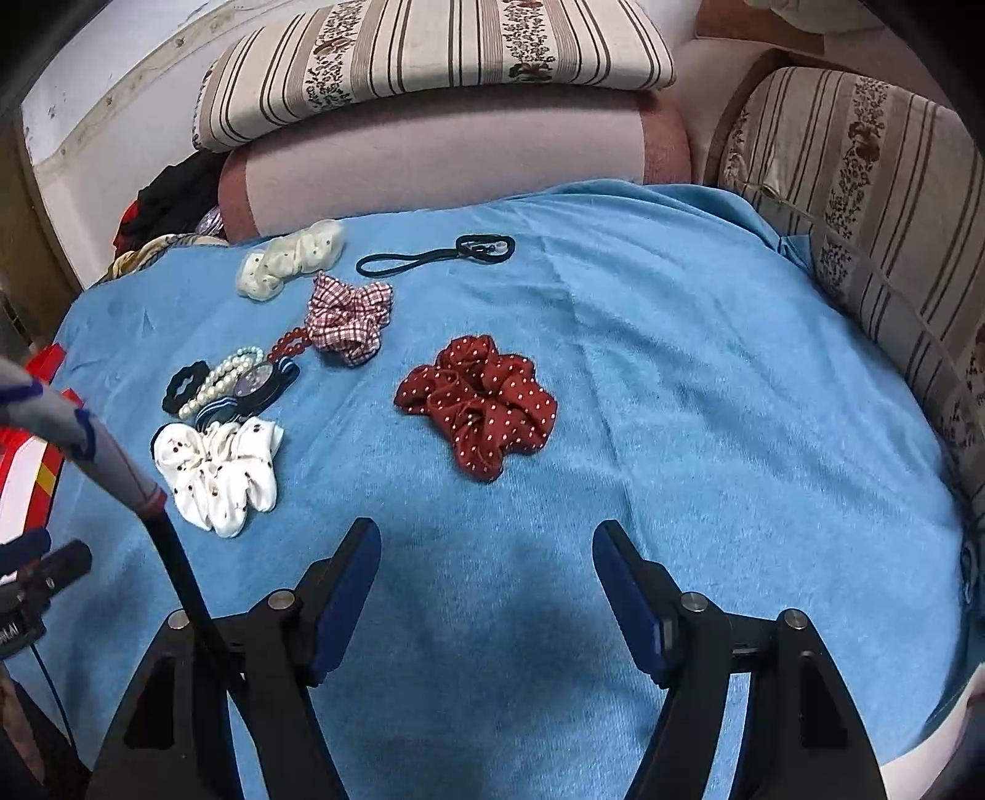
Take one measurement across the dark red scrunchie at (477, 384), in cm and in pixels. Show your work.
True size: about 6.3 cm
Edge pixels: (447, 439), (526, 358)
Apparent size = sqrt((526 - 447)^2 + (439 - 358)^2) = 113 px
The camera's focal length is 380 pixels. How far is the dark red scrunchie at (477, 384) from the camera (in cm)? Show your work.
Depth = focal length * true size / apparent size = 380 * 6.3 / 113 = 21.2 cm
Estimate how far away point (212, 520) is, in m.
0.17
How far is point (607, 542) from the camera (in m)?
0.10
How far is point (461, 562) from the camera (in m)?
0.17
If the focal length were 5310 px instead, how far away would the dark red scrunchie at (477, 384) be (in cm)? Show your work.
Depth = focal length * true size / apparent size = 5310 * 6.3 / 113 = 296.0 cm
